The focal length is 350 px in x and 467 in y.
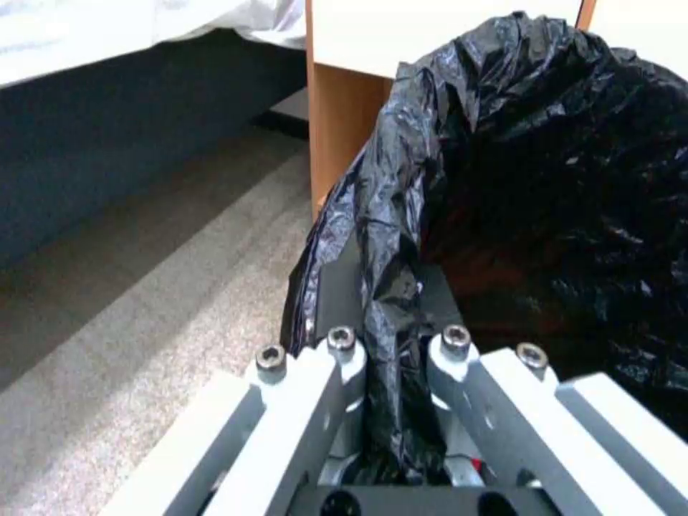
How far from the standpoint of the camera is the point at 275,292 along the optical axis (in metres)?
0.651

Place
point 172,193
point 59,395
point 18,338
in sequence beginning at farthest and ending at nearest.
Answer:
1. point 172,193
2. point 18,338
3. point 59,395

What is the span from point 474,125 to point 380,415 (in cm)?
9.8

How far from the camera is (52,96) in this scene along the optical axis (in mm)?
376

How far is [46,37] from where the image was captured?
324 millimetres

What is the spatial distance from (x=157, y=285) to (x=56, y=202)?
271mm

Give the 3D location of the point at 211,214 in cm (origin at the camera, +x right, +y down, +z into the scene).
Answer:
(-30.5, -7.5, 81.5)

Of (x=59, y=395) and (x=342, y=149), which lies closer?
(x=59, y=395)

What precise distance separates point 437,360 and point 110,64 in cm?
48.7

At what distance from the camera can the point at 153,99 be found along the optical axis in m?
0.479

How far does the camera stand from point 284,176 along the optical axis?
0.934 metres

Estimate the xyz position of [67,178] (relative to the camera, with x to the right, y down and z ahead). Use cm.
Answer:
(-32.5, -6.9, 40.9)

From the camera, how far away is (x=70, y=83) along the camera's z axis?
38.7 cm

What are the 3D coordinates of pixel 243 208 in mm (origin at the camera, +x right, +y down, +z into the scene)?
(-236, -88, 834)

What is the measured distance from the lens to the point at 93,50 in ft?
1.182

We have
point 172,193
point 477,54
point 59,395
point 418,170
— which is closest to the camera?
point 418,170

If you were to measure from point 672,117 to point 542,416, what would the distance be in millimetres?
152

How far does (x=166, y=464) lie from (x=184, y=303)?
0.622 meters

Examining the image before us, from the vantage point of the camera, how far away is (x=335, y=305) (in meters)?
0.106

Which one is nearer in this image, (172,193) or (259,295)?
(259,295)

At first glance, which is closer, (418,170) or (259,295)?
(418,170)

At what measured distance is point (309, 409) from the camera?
72 millimetres

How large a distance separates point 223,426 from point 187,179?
0.955m
